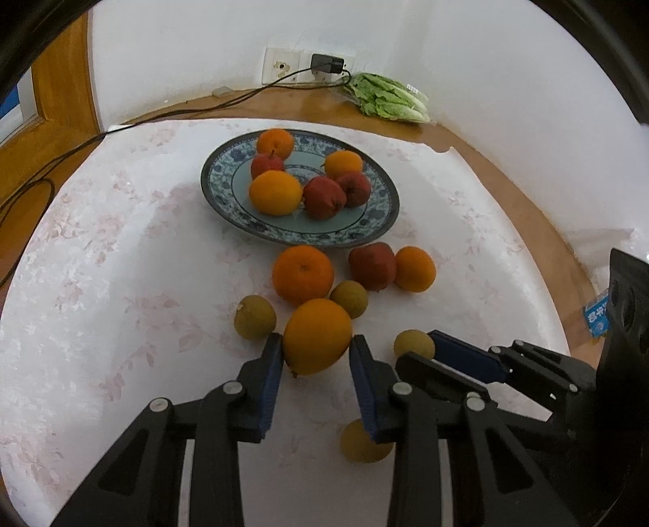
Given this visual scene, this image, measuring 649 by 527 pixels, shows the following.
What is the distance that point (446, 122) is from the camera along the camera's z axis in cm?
52.1

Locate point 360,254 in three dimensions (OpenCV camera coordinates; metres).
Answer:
(0.029, -0.014, 0.156)

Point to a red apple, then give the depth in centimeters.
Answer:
[371,266], 15.2 centimeters

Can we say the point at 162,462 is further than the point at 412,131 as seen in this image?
No

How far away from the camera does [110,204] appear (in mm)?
164

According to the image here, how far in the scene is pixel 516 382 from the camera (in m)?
0.102

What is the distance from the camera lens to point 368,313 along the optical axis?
161 mm

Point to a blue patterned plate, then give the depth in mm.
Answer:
[377, 226], 190 mm

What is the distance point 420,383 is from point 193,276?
150 mm

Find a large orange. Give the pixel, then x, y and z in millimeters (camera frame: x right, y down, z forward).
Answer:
(316, 336), at (1, 27, 107)

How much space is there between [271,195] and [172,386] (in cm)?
13.6

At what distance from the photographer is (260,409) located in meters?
0.072

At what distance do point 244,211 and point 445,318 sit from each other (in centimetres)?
17.6

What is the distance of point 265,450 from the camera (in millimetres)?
104

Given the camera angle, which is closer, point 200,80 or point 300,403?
point 300,403

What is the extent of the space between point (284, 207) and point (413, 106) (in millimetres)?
442

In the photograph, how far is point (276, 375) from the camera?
98mm

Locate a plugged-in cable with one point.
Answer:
[227, 106]

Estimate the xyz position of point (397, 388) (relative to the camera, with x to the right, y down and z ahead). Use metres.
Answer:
(0.029, 0.039, 0.077)

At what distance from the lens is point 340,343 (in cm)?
11.1

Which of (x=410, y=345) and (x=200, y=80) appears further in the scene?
(x=200, y=80)
